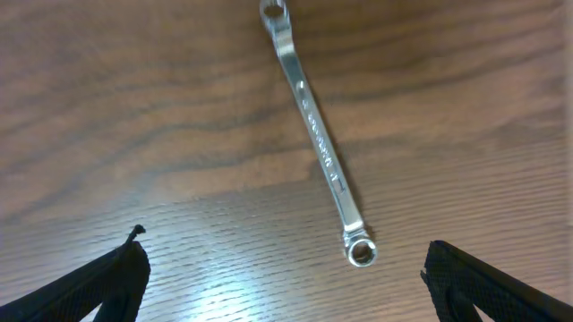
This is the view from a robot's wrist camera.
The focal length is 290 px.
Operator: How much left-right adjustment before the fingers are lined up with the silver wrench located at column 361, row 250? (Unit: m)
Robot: 0.048 right
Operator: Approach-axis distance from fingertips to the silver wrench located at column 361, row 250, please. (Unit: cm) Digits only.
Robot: 6.9
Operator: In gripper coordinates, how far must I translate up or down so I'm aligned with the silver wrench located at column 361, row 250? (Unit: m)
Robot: 0.056 down
